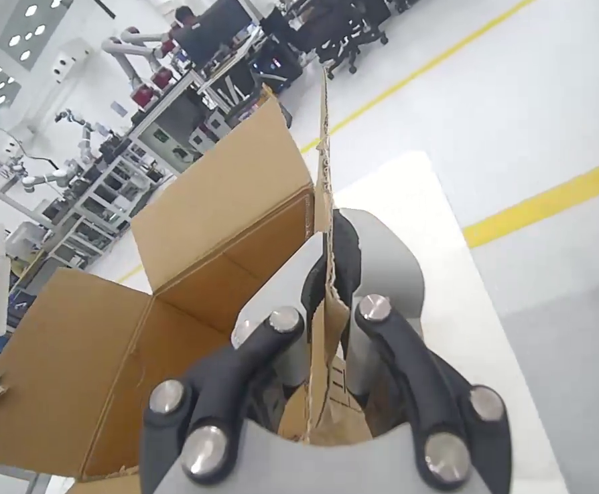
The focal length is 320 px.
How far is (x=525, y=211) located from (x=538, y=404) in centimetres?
59.2

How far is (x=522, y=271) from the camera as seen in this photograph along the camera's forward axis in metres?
0.870

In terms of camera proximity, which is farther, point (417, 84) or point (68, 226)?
point (68, 226)

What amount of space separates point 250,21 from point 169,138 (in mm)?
1468

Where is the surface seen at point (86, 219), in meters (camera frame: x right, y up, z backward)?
(-2.761, 0.338, -4.339)

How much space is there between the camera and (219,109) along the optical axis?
10.720 feet

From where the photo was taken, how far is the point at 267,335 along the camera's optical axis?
0.269ft

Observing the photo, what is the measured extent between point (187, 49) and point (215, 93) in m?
0.544

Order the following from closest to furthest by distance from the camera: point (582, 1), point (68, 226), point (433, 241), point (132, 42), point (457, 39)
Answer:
1. point (433, 241)
2. point (582, 1)
3. point (457, 39)
4. point (132, 42)
5. point (68, 226)

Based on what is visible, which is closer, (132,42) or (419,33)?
(419,33)

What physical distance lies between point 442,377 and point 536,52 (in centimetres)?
191.6

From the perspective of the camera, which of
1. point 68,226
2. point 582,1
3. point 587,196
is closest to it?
point 587,196

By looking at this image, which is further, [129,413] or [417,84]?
[417,84]

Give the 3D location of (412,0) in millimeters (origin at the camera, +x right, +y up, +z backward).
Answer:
(958, 2155, -2585)

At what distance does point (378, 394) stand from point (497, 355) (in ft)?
0.798

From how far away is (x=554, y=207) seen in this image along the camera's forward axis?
0.907 meters

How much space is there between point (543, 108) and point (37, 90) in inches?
265.05

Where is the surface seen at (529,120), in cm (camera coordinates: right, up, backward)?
(91.0, 50.5, -115.7)

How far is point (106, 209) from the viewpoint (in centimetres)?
445.8

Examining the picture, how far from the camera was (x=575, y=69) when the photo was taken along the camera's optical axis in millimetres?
1135

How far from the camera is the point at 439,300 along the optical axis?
33.9 cm

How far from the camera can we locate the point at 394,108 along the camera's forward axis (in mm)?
1891

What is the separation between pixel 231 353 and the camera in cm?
8.0
